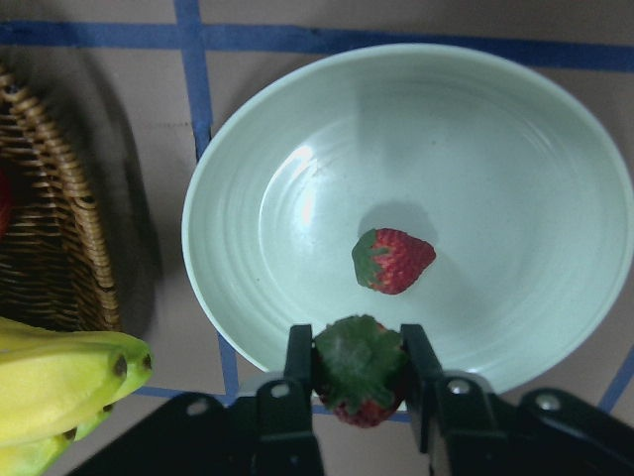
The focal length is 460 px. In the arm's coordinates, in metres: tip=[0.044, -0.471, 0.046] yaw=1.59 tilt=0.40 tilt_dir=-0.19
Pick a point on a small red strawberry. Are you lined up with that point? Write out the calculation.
Small red strawberry: at (390, 258)
Where the gripper would land: (358, 348)
Offset right in the picture ≈ 0.012 m
Offset up in the picture ≈ -0.002 m
Picture right, in the arm's axes = (cos(yaw), sin(yaw)) = (cos(1.59), sin(1.59)) = (-0.019, 1.000)
Picture up, in the arm's axes = (-sin(yaw), cos(yaw)) = (-1.000, -0.019)
Move = offset right × picture right + offset up × picture up = 0.012 × (-0.019, 1.000) + (-0.002) × (-1.000, -0.019) = (0.002, 0.012) m
New position = tip + move = (0.044, -0.471) + (0.002, 0.012) = (0.046, -0.459) m
Length of the move = √(0.002² + 0.012²) = 0.012 m
Lined up (within 0.02 m)? 0.012 < 0.02, so yes
